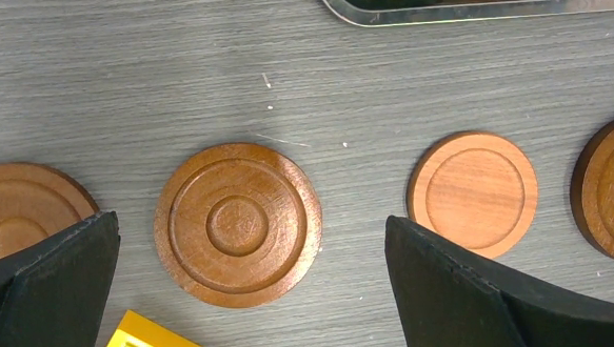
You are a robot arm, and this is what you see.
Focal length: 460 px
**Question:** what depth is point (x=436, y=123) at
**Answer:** Approximately 12.5 in.

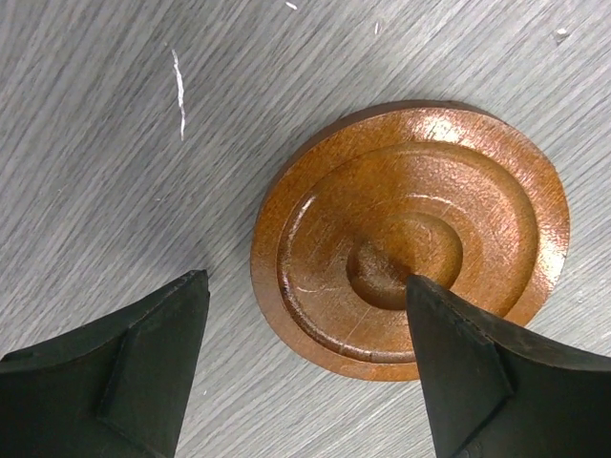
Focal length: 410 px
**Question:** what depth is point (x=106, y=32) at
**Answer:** Approximately 4.6 in.

